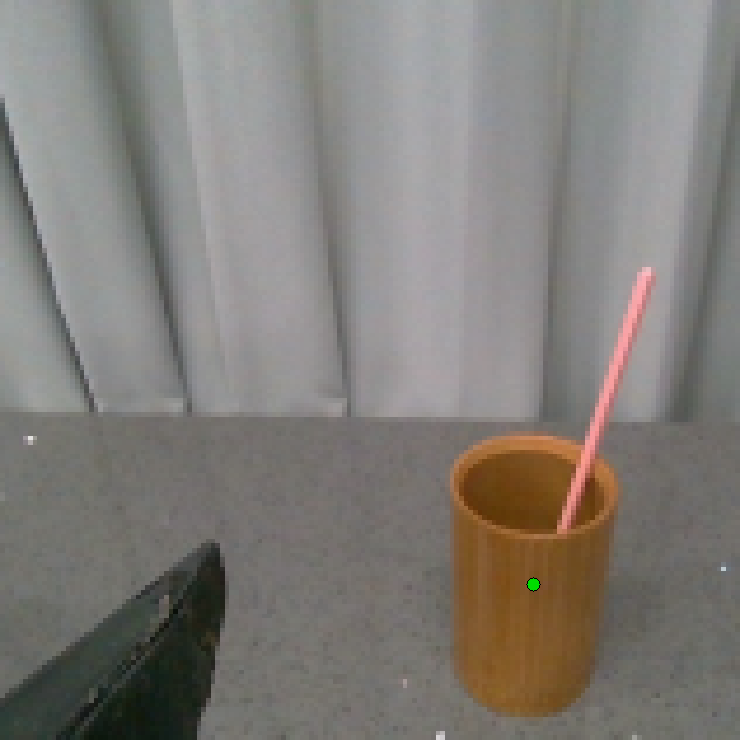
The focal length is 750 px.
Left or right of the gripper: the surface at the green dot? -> Right.
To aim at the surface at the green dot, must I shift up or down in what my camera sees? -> It has to go down to point at the surface at the green dot.
